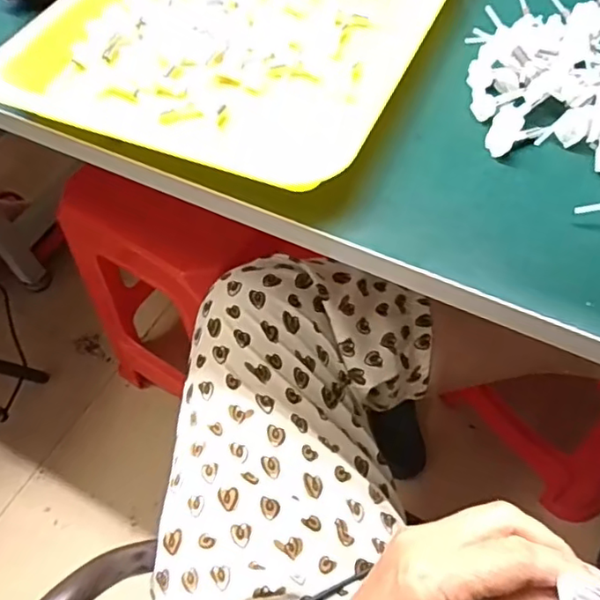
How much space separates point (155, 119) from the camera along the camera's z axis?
1.294 feet

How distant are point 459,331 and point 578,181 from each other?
241mm

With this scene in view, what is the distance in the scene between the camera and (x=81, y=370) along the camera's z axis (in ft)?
3.73

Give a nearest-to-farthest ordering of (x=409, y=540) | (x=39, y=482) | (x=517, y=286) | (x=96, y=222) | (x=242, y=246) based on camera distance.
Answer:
(x=409, y=540)
(x=517, y=286)
(x=242, y=246)
(x=96, y=222)
(x=39, y=482)

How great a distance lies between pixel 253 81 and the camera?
0.41 m

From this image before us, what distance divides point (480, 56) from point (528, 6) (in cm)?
9.2

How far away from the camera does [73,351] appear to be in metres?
1.17

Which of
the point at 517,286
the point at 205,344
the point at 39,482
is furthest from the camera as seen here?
the point at 39,482

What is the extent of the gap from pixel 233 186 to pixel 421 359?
29.0 cm

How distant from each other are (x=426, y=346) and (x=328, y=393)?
120 mm

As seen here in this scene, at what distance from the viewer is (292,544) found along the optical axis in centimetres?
42.7

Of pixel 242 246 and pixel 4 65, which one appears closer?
pixel 4 65

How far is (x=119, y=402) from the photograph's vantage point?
1.10m

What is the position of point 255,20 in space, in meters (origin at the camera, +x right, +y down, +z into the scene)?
(-0.033, -0.208, 0.434)

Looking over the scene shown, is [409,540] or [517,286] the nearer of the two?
[409,540]

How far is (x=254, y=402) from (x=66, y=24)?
12.46 inches

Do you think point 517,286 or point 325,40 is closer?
point 517,286

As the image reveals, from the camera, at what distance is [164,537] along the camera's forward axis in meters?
0.44

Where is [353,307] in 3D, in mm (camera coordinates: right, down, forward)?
(50, 7, 527)

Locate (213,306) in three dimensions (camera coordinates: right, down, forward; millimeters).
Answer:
(-78, 6, 526)

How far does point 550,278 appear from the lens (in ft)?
1.01

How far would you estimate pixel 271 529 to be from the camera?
1.405ft

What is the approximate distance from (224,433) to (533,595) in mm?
273
